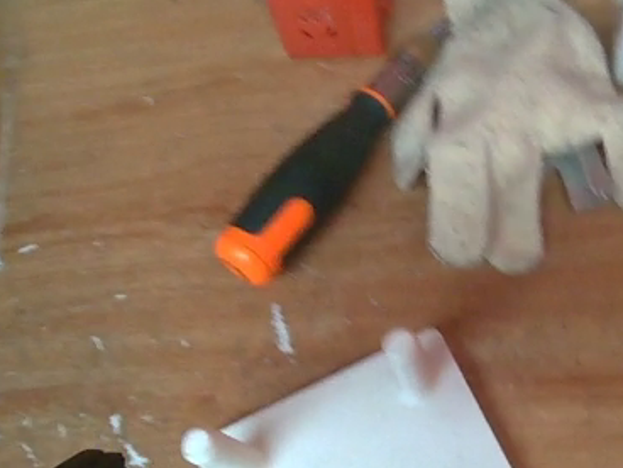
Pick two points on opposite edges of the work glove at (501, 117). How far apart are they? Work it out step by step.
Physical size ≈ 12.0 cm
Opposite edges: (395, 172), (606, 64)
Apparent size = √((606 - 395)² + (172 - 64)²) = 237 px
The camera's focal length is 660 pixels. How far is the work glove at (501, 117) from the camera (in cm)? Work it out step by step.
Depth = focal length × physical size / apparent size = 660 × 12.0 / 237 = 33.4 cm
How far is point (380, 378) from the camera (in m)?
0.294
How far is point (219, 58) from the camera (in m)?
0.403
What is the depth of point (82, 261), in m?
0.356
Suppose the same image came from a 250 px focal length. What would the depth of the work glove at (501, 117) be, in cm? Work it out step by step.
Depth = focal length × physical size / apparent size = 250 × 12.0 / 237 = 12.7 cm
